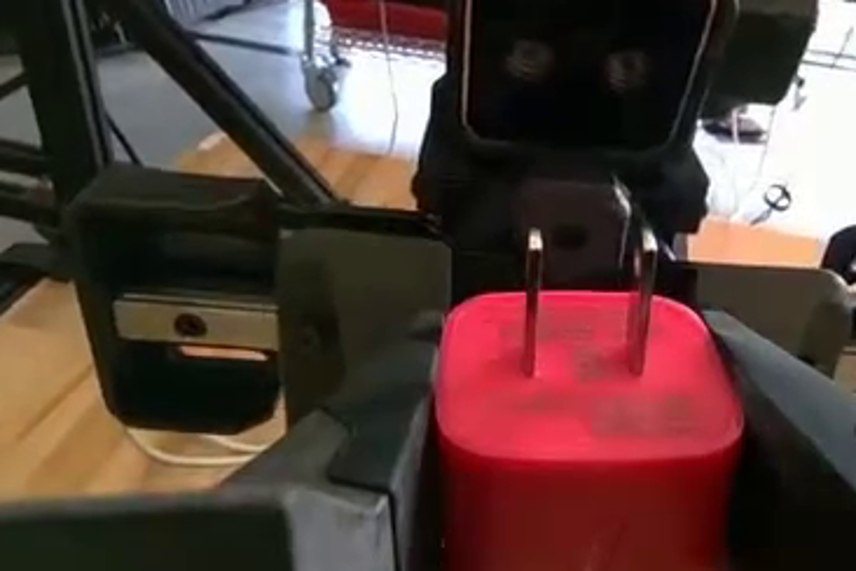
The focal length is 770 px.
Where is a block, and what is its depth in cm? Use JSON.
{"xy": [585, 420], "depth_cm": 8.2}
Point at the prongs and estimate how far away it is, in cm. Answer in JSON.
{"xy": [642, 310], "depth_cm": 9.0}
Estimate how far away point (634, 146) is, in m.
0.151
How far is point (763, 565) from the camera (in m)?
0.085
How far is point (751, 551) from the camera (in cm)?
8.8
